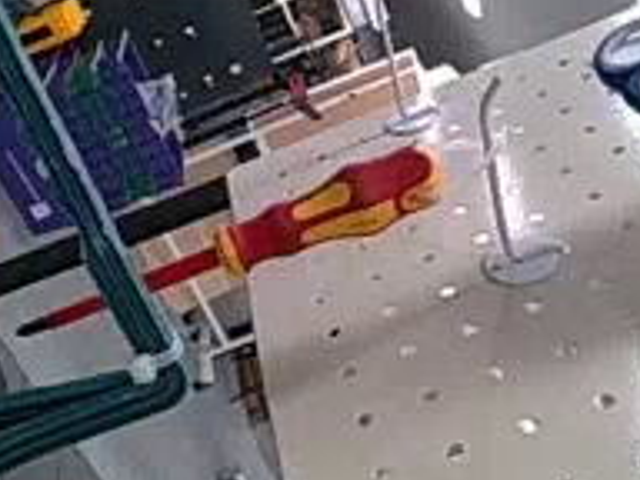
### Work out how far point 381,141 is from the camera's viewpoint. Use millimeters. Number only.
496

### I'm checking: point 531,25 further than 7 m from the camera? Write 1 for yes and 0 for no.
0

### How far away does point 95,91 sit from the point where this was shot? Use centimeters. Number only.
241.7

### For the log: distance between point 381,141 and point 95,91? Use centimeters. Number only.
214.0

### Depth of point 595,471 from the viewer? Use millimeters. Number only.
266

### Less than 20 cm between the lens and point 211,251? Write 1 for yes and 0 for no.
0

